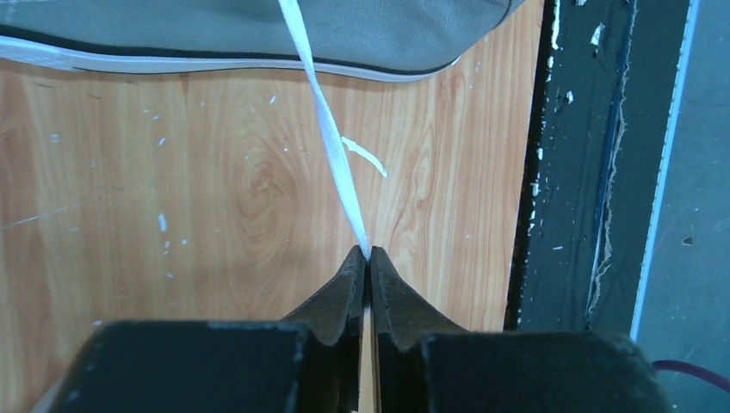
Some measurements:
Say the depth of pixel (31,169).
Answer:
I'd estimate 15.5 cm.
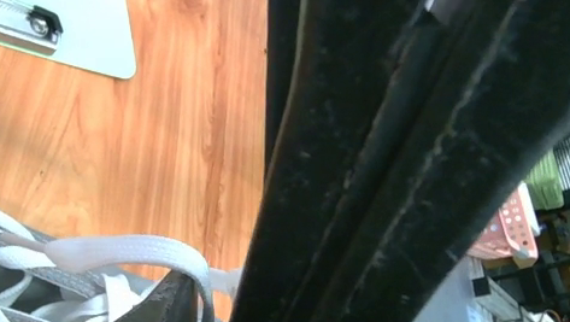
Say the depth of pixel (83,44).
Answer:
I'd estimate 33.4 cm.
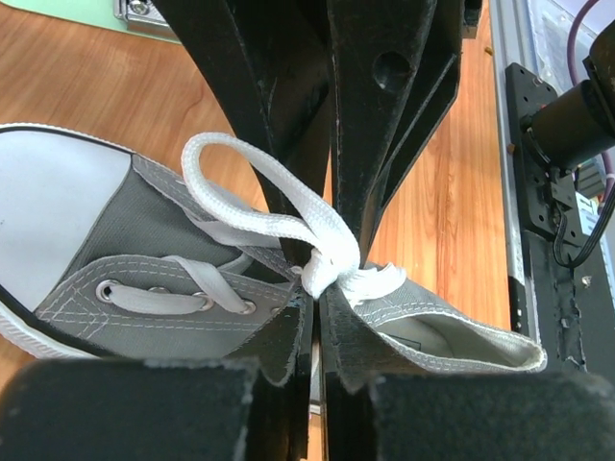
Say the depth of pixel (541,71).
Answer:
I'd estimate 46.2 cm.
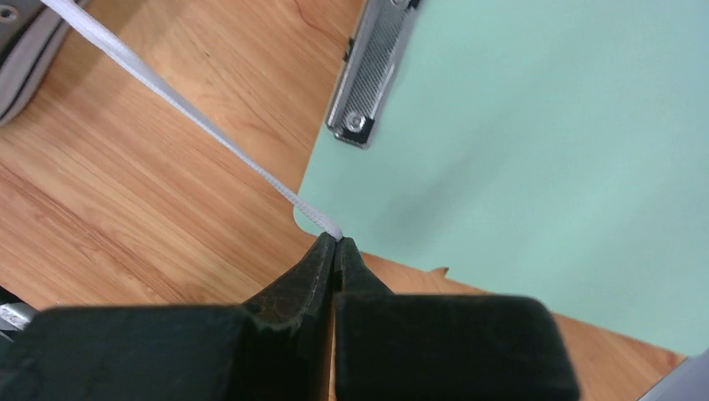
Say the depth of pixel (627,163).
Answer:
I'd estimate 22.5 cm.
